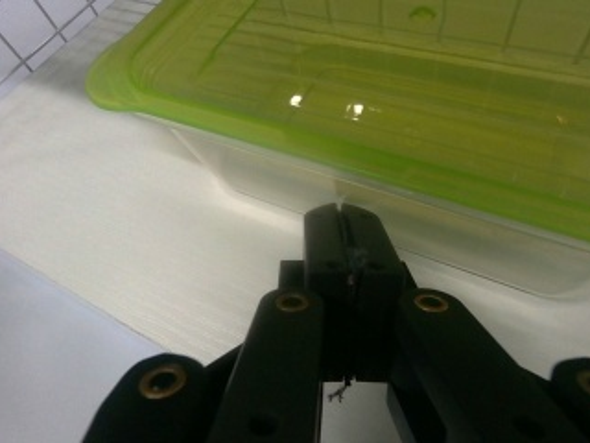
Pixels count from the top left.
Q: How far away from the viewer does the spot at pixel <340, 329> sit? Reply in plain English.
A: The spot at pixel <340, 329> lies at roughly 7.9 centimetres from the camera.
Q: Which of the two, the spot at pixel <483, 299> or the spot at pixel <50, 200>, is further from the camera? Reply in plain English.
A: Looking at the spot at pixel <483, 299> and the spot at pixel <50, 200>, the one further back is the spot at pixel <50, 200>.
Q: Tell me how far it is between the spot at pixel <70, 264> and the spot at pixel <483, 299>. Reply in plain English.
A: Taking depth into account, the spot at pixel <70, 264> and the spot at pixel <483, 299> are 13.3 centimetres apart.
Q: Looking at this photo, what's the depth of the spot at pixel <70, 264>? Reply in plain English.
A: The z-distance from the camera to the spot at pixel <70, 264> is 13.9 centimetres.
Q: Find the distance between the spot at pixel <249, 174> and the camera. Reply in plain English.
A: From the lens, the spot at pixel <249, 174> is about 12.6 centimetres away.
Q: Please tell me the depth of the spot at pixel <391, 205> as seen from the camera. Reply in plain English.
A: Seen from the camera, the spot at pixel <391, 205> lies at a depth of 8.8 centimetres.
